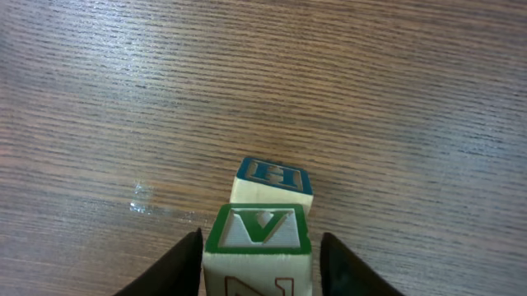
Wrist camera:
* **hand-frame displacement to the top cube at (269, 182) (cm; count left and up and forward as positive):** -0.3, +1.9, +1.2
